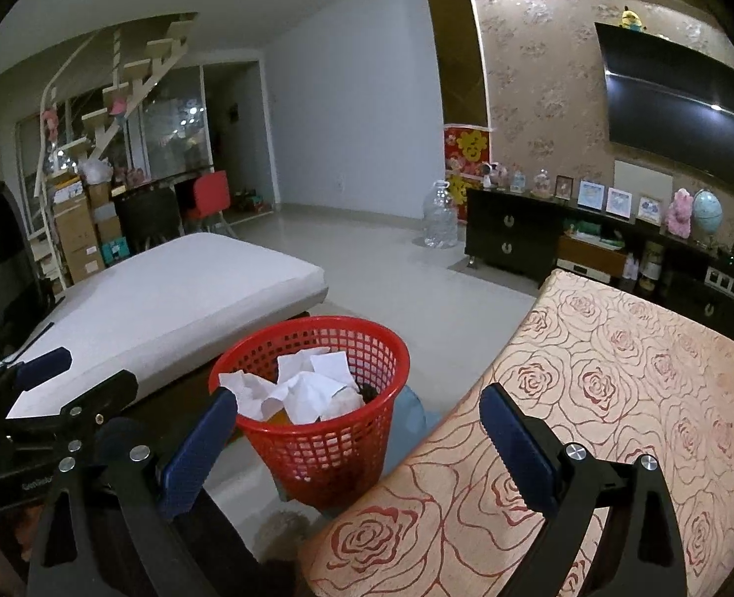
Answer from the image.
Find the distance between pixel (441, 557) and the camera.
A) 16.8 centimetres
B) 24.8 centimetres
A
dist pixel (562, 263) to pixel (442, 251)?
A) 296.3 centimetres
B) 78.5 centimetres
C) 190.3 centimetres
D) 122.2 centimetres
B
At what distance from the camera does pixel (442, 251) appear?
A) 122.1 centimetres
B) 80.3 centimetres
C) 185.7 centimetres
C
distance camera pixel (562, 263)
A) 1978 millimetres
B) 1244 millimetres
B
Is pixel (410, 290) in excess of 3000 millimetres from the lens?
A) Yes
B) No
B
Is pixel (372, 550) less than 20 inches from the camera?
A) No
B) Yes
B
